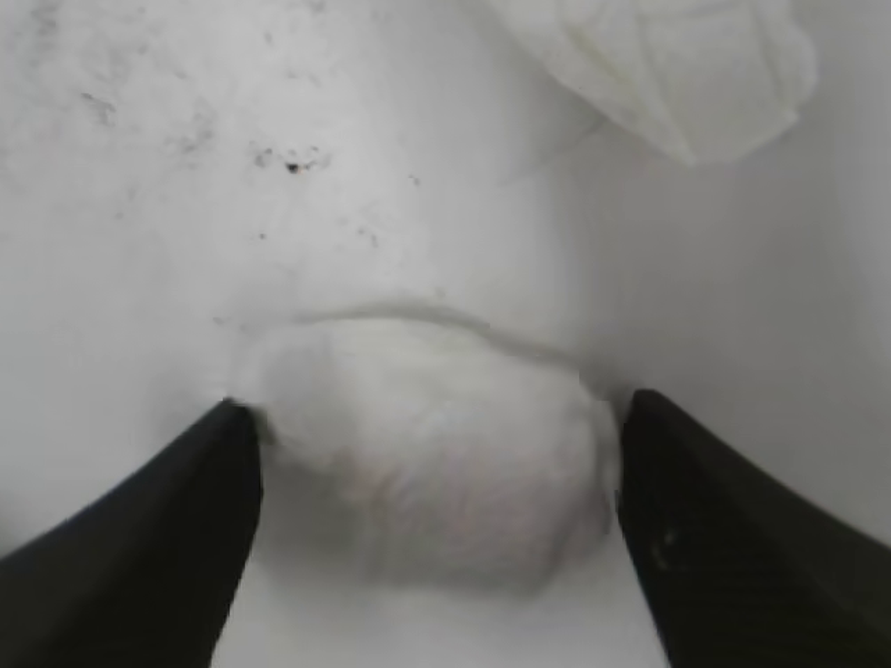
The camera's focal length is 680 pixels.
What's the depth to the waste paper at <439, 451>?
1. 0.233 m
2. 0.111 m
2
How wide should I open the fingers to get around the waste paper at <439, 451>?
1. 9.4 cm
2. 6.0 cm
2
